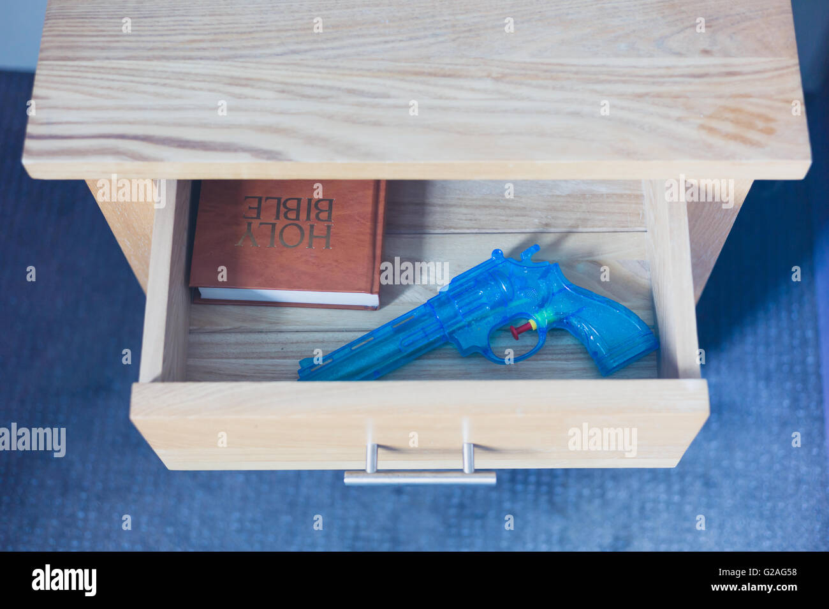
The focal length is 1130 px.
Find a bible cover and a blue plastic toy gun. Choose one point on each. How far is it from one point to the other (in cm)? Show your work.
Bible cover: at (289, 243), depth: about 81.0 cm
Blue plastic toy gun: at (493, 312), depth: about 79.9 cm
Offset in the image plane: about 15.4 cm
Depth offset = 81.0 - 79.9 = 1.1 cm
Straight-line distance = sqrt(offset in the image plane^2 + depth offset^2) = sqrt(15.4^2 + 1.1^2) = 15.4 cm
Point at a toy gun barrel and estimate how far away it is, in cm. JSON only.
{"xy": [379, 349], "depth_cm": 78.7}
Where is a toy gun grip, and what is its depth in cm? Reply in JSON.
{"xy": [602, 326], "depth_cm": 78.6}
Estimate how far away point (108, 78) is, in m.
0.69
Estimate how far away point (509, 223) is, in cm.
84.8
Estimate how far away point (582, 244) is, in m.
0.84
